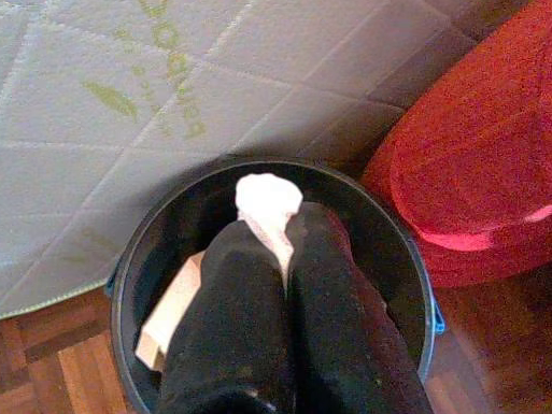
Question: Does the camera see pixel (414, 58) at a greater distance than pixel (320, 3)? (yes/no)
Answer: Yes.

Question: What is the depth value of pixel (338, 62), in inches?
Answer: 13.1 inches.

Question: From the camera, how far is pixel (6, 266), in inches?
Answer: 16.1 inches.

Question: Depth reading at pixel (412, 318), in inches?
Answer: 15.2 inches.

